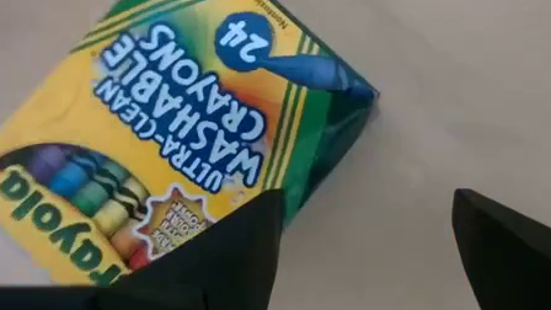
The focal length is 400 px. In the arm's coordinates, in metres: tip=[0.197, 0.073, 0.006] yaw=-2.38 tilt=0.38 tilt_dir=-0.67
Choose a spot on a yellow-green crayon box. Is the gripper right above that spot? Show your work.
Yellow-green crayon box: at (198, 110)
Spot straight below the gripper: (364, 194)
Offset right in the picture ≈ -0.047 m
Offset up in the picture ≈ 0.025 m
Picture right, in the arm's axes = (cos(yaw), sin(yaw)) = (cos(-2.38), sin(-2.38)) = (-0.724, -0.690)
Picture up, in the arm's axes = (-sin(yaw), cos(yaw)) = (0.690, -0.724)
Move = offset right · picture right + offset up · picture up = -0.047 · (-0.724, -0.690) + 0.025 · (0.690, -0.724) = (0.051, 0.014) m
New position = tip + move = (0.197, 0.073) + (0.051, 0.014) = (0.248, 0.087) m
Distance to move = √(0.051² + 0.014²) = 0.053 m
Lined up (within 0.02 m)? 0.053 ≥ 0.02, so no
